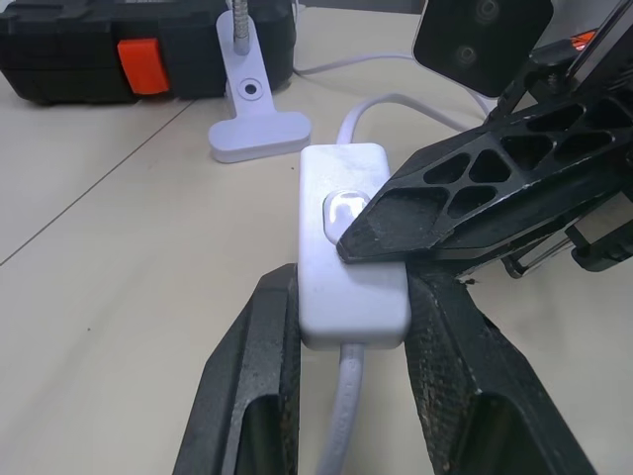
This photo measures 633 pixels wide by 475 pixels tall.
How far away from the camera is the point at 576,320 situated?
7.02 inches

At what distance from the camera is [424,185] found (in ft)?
0.287

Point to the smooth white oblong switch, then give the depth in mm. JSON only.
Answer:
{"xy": [346, 297], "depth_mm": 80}

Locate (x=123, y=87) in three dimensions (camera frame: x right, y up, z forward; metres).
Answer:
(-0.163, 0.128, 0.325)

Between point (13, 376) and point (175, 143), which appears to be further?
point (175, 143)

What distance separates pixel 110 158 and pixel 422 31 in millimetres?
240

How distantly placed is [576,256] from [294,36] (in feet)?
0.997

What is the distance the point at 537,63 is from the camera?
0.113 m

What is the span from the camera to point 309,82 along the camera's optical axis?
1.203 ft

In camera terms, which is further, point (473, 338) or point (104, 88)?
point (104, 88)

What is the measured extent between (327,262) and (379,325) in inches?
0.66

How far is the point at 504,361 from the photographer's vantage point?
0.200ft

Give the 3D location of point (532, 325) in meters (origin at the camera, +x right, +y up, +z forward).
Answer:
(0.099, -0.040, 0.177)

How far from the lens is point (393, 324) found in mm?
78

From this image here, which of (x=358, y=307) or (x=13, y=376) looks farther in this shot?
(x=13, y=376)

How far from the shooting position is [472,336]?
0.211 feet

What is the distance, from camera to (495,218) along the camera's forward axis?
83mm

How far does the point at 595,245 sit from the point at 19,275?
258 mm
